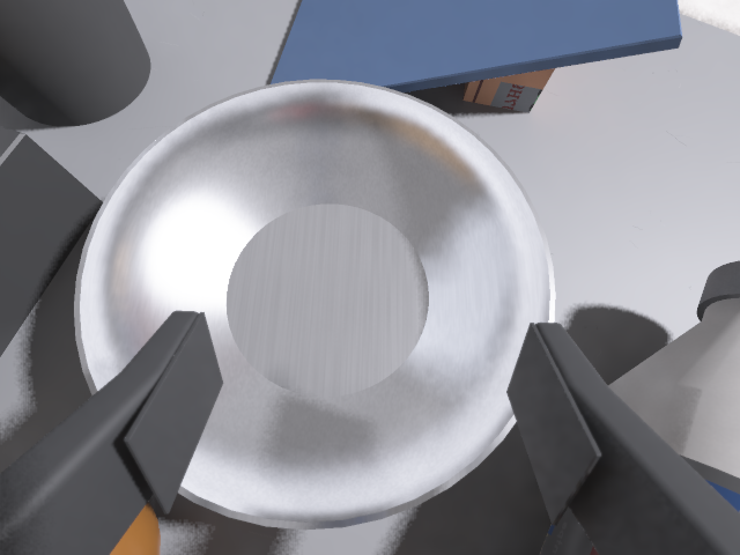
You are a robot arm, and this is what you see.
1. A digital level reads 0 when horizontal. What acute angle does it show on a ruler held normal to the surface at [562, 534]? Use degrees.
approx. 2 deg
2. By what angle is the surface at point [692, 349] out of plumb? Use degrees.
approx. 19 deg
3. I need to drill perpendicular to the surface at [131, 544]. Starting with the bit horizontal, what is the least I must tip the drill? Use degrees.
approx. 22 deg
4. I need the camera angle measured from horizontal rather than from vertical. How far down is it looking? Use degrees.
approx. 70 deg
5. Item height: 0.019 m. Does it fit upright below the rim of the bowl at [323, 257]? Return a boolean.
true
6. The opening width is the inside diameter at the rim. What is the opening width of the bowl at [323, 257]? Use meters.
approx. 0.133 m
